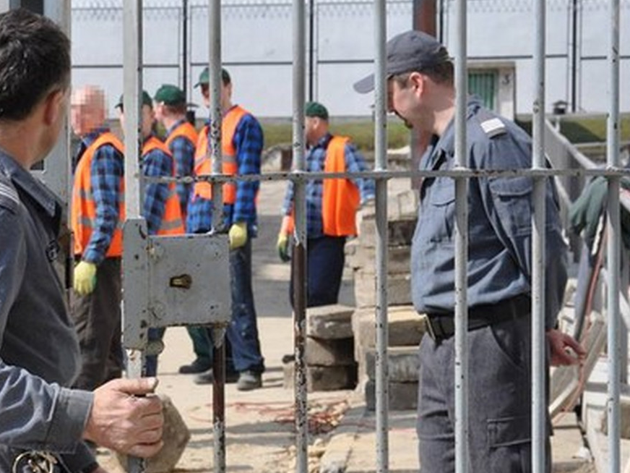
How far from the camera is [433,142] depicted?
14.9 feet

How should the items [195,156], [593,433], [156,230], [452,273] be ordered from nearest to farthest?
[452,273]
[593,433]
[156,230]
[195,156]

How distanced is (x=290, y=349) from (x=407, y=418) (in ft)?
13.4

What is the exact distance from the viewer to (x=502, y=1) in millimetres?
26579

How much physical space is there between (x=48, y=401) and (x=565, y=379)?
15.9 ft

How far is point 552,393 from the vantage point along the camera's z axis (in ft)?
23.4

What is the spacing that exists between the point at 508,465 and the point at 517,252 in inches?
24.5

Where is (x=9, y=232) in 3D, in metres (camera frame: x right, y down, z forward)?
(-0.57, -0.01, 2.70)

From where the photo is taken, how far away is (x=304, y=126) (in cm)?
297

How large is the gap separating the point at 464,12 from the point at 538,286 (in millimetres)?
615

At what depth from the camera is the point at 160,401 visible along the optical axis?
2909 mm

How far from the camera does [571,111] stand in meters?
26.0

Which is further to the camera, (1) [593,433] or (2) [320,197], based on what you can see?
(2) [320,197]

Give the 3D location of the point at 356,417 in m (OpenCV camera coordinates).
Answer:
(0.21, 0.93, 7.54)

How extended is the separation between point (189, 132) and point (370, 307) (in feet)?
5.14

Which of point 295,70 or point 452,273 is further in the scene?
point 452,273

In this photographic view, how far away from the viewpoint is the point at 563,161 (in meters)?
13.0

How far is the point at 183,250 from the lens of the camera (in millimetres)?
2861

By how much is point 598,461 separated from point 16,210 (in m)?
3.73

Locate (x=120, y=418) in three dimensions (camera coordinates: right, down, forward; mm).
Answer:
(-367, 343, 2744)

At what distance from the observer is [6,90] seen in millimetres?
2799

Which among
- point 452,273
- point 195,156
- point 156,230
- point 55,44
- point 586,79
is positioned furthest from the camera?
point 586,79

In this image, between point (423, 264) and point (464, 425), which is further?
point (423, 264)
